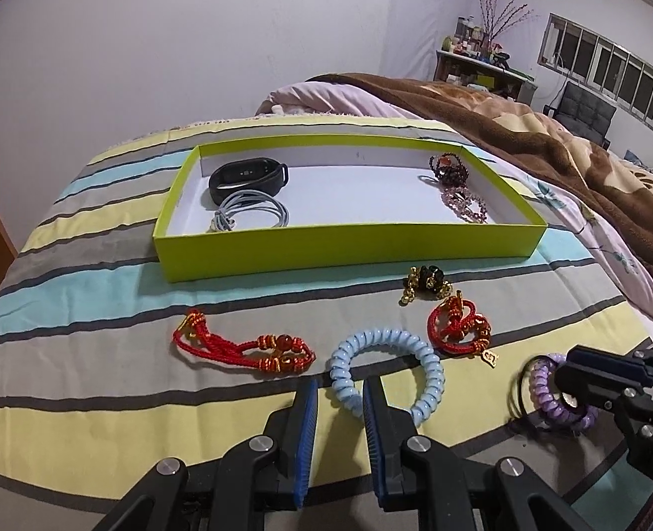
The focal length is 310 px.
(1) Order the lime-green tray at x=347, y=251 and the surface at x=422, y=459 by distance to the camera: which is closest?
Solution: the surface at x=422, y=459
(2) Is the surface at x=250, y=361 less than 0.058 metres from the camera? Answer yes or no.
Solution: no
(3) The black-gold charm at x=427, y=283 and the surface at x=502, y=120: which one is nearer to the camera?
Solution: the black-gold charm at x=427, y=283
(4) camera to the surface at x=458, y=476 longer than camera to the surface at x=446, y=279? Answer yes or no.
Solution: no
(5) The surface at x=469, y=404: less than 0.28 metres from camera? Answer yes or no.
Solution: yes
